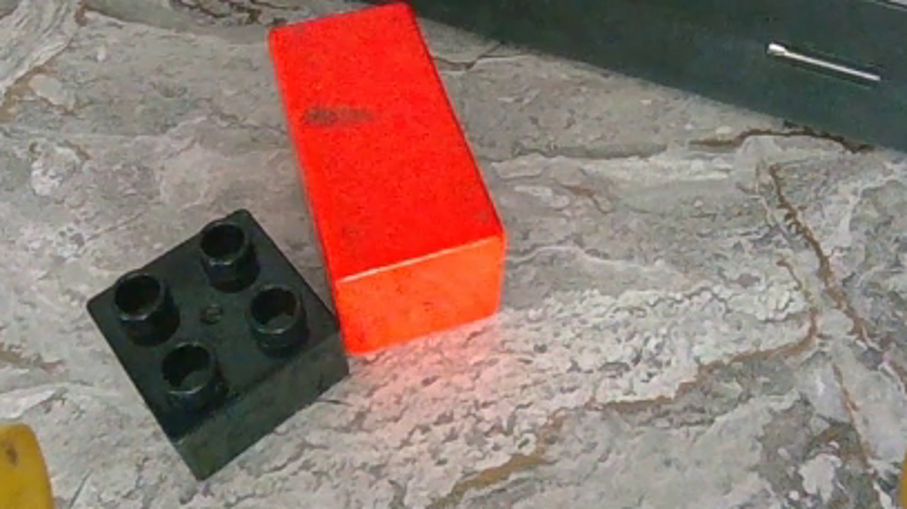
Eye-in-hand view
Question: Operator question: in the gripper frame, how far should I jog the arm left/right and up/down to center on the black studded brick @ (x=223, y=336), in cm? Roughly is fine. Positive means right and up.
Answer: [-4, -2]

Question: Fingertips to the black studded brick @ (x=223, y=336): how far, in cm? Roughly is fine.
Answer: 7

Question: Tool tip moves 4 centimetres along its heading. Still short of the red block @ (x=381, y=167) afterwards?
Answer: yes

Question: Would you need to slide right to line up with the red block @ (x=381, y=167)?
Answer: no

